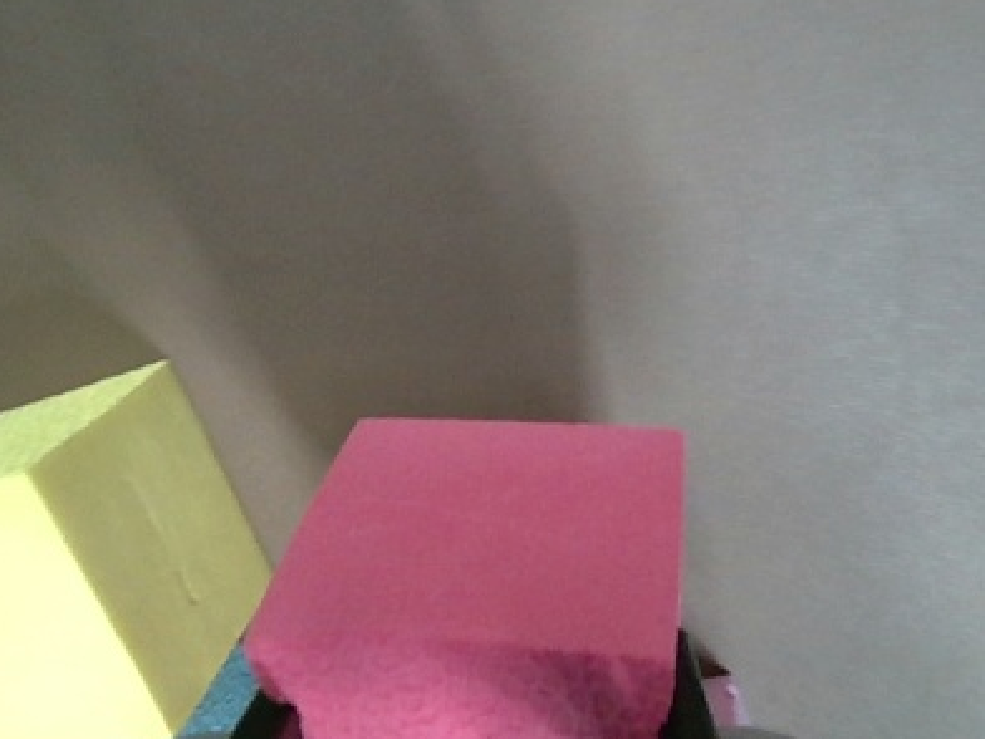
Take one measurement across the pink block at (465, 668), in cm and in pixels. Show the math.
Actual span ≈ 5.4 cm
Edges: (255, 668), (672, 668)
Apparent span = 672 - 255 = 417 px
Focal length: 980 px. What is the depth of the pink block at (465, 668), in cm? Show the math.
Distance = focal length · actual span / apparent span = 980 · 5.4 / 417 = 12.7 cm
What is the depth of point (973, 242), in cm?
21.1
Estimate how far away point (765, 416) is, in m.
0.23
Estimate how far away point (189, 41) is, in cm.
21.3
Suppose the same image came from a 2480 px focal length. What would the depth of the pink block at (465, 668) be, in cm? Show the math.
Distance = focal length · actual span / apparent span = 2480 · 5.4 / 417 = 32.1 cm
